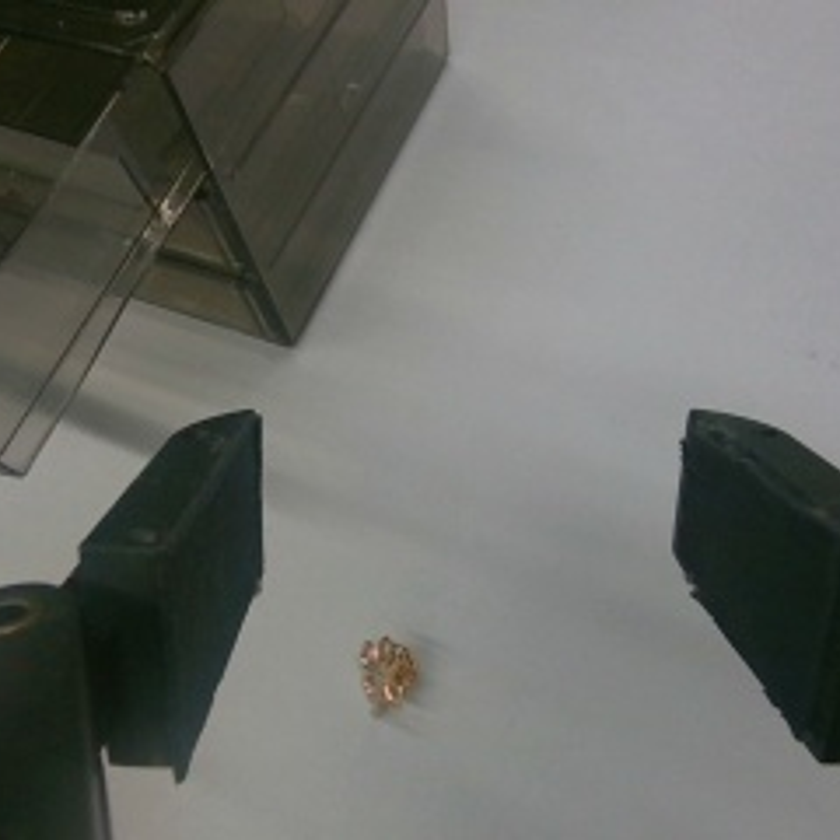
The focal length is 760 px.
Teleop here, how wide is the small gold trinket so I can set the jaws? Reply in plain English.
Side to side, the width of the small gold trinket is about 0.014 meters.
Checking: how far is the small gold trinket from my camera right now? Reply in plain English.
In camera coordinates, the small gold trinket has a depth of 0.183 meters.
